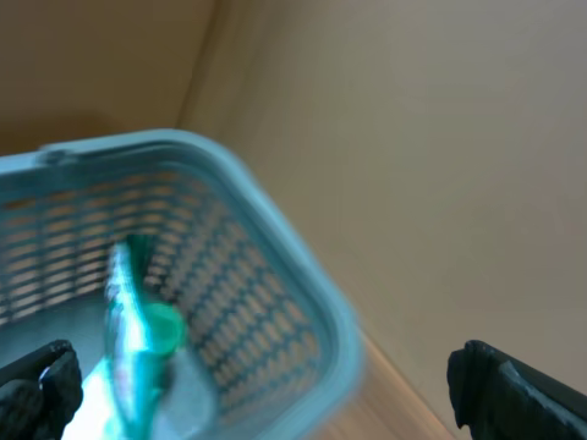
Sideways, where's the grey basket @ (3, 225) compared to the fingertips?
A) right: 0.23 m
B) left: 0.23 m
Answer:
B
If we only count the gripper's forward direction, how far is the grey basket from the fingertips?
A) 0.23 m
B) 0.55 m
C) 0.36 m
Answer:
A
